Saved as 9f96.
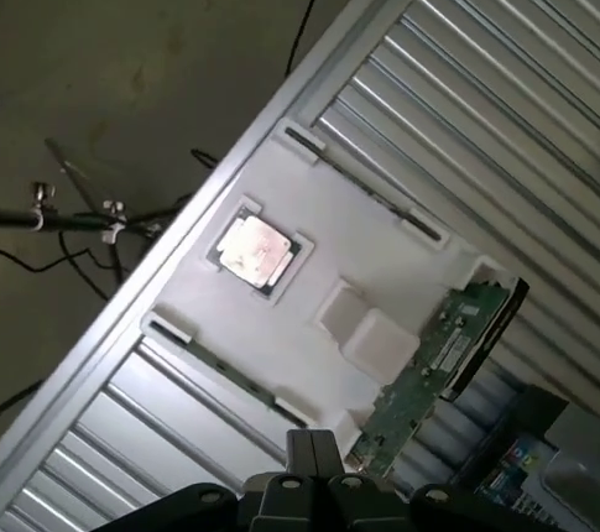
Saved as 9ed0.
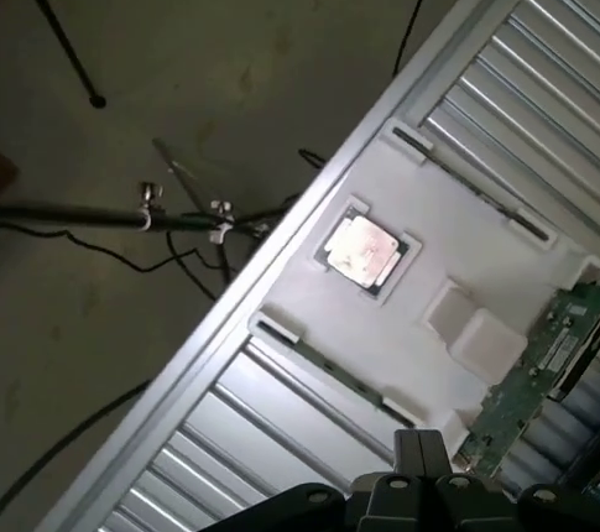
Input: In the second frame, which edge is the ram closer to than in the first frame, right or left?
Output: Right
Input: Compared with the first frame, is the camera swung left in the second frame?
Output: Yes
